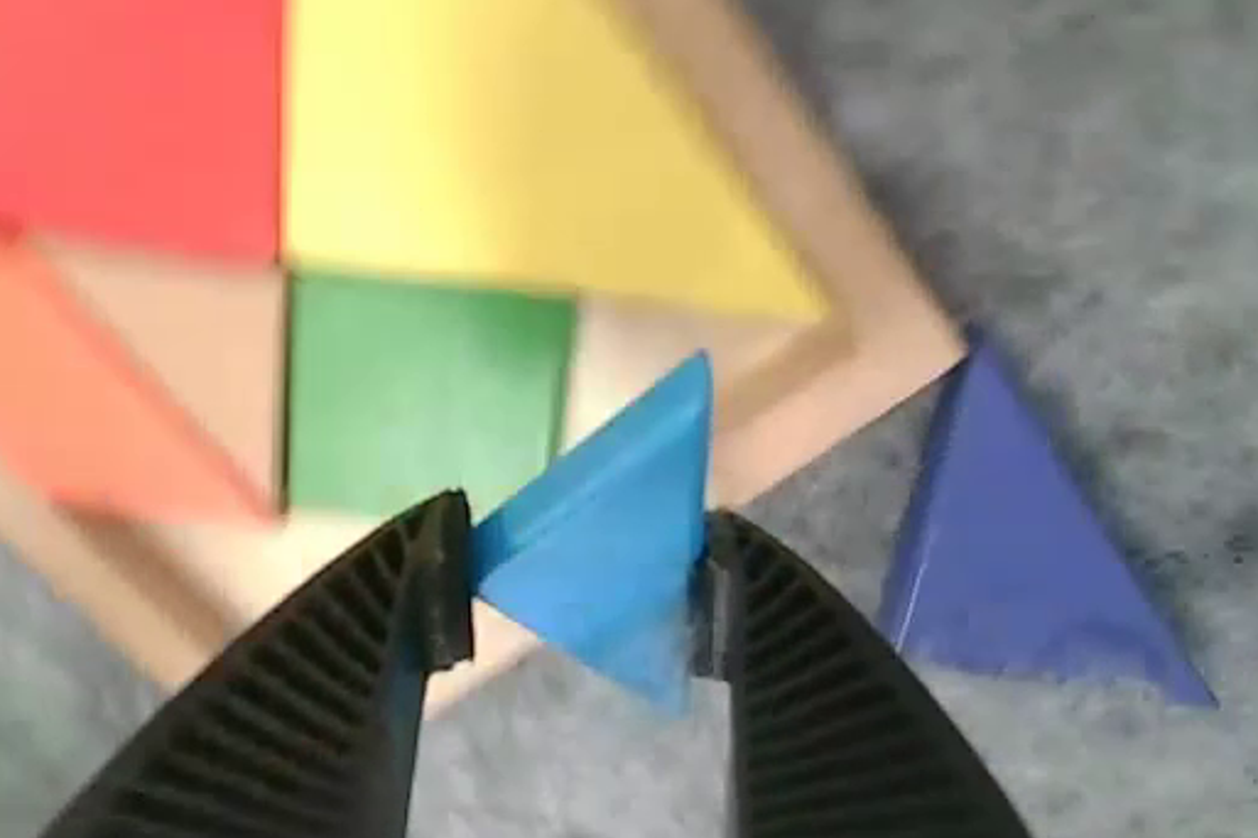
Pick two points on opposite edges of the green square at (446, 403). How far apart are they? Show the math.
Actual size ≈ 3.8 cm
Endpoints: (288, 389), (564, 415)
Apparent size = √((564 − 288)² + (415 − 389)²) = 277 px
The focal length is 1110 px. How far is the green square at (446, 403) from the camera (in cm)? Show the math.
Depth = focal length × actual size / apparent size = 1110 × 3.8 / 277 = 15.2 cm
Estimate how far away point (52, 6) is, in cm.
13.6
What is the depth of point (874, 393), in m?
0.143
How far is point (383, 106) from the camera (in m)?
0.136
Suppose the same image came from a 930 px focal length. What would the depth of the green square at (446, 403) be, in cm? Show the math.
Depth = focal length × actual size / apparent size = 930 × 3.8 / 277 = 12.8 cm
